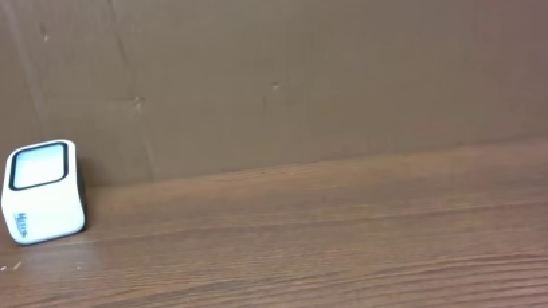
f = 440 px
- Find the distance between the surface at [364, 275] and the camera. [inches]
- 15.6 in.
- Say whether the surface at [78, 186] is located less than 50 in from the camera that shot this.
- Yes.
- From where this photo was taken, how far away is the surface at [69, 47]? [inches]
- 22.3 in.
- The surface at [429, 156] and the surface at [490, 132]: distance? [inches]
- 3.7 in.
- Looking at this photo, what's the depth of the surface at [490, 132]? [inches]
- 25.1 in.
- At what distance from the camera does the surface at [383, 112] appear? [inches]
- 24.4 in.
